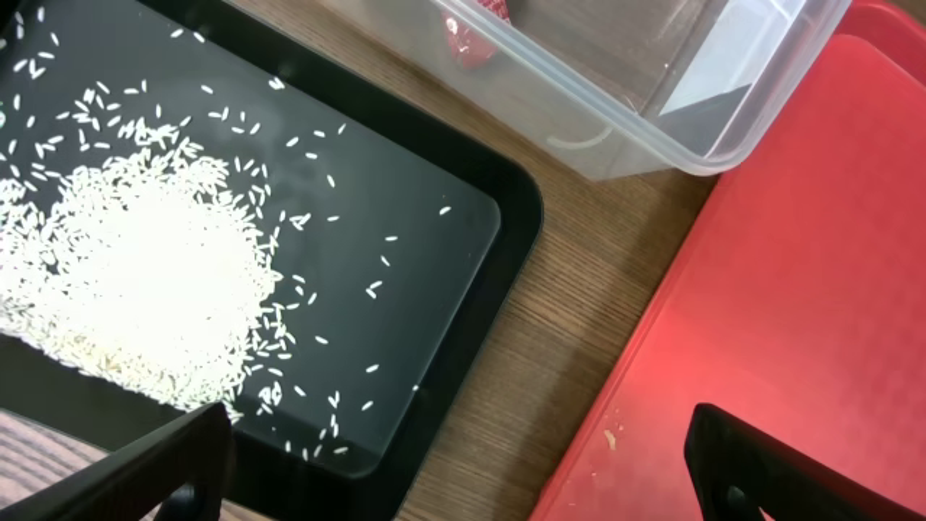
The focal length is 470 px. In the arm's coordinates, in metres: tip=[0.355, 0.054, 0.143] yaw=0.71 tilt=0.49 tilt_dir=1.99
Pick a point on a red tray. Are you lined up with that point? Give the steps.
Red tray: pixel (779, 335)
Spot straight below the gripper: (418, 328)
Offset right in the image ≈ 0.214 m
Offset up in the image ≈ -0.007 m
Image right, in the arm's axes = (cos(yaw), sin(yaw)) = (cos(0.71), sin(0.71)) = (0.758, 0.652)
Image up, in the arm's axes = (-sin(yaw), cos(yaw)) = (-0.652, 0.758)
Move = offset right × image right + offset up × image up = 0.214 × (0.758, 0.652) + (-0.007) × (-0.652, 0.758) = (0.167, 0.134) m
New position = tip + move = (0.355, 0.054) + (0.167, 0.134) = (0.522, 0.188) m
Distance to move = √(0.167² + 0.134²) = 0.214 m
Lined up (within 0.02 m)? 0.214 ≥ 0.02, so no
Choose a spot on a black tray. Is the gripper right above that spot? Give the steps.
Black tray: pixel (352, 486)
Spot straight below the gripper: (418, 328)
Offset right in the image ≈ -0.033 m
Offset up in the image ≈ -0.080 m
Image right, in the arm's axes = (cos(yaw), sin(yaw)) = (cos(0.71), sin(0.71)) = (0.758, 0.652)
Image up, in the arm's axes = (-sin(yaw), cos(yaw)) = (-0.652, 0.758)
Move = offset right × image right + offset up × image up = -0.033 × (0.758, 0.652) + (-0.080) × (-0.652, 0.758) = (0.027, -0.082) m
New position = tip + move = (0.355, 0.054) + (0.027, -0.082) = (0.382, -0.028) m
Distance to move = √(0.027² + (-0.082)²) = 0.086 m
Lined up (within 0.02 m)? 0.086 ≥ 0.02, so no
